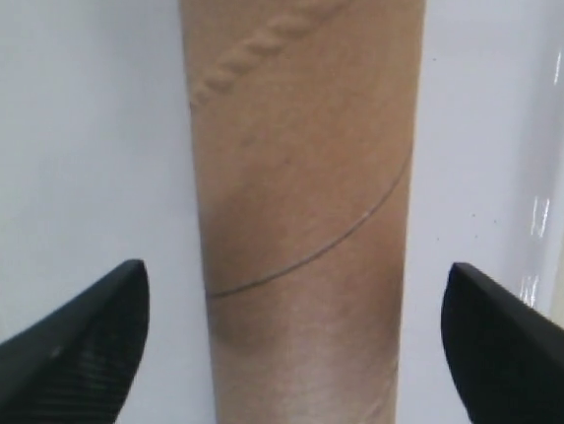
What move in the plane perpendicular to the gripper's axis makes the tool tip face the cardboard tube head-on? Answer: 0.0 cm to the right and 6.4 cm up
What depth would a depth sensor at the camera report for the cardboard tube? Answer: approx. 7.8 cm
